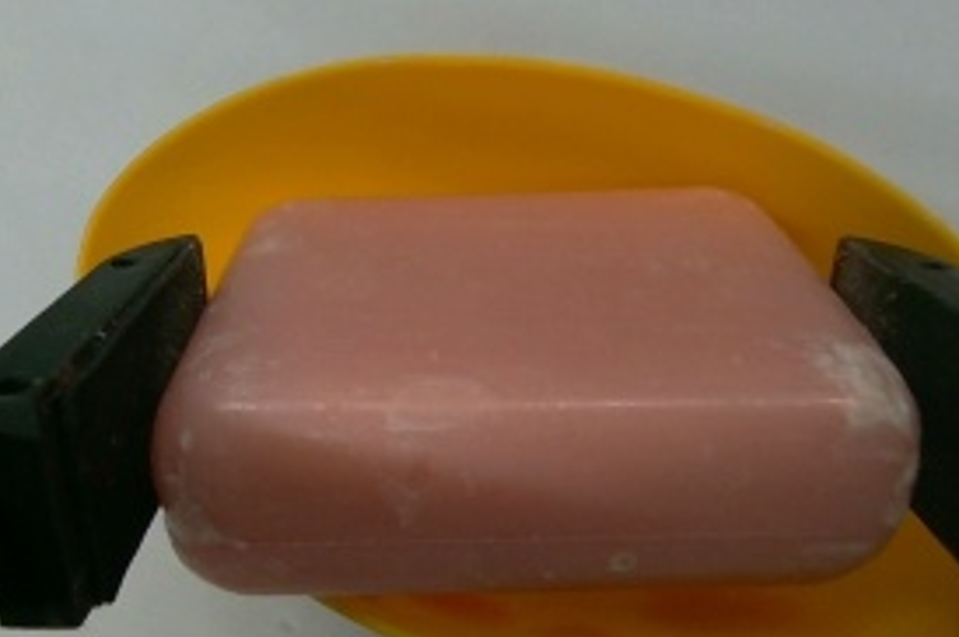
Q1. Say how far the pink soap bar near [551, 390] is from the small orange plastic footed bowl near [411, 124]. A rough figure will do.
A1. 0.06 meters

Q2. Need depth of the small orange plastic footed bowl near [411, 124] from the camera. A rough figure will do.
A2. 0.12 meters

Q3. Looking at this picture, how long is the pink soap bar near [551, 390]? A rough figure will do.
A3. 0.07 meters

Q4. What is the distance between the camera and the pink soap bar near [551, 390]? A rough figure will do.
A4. 0.07 meters

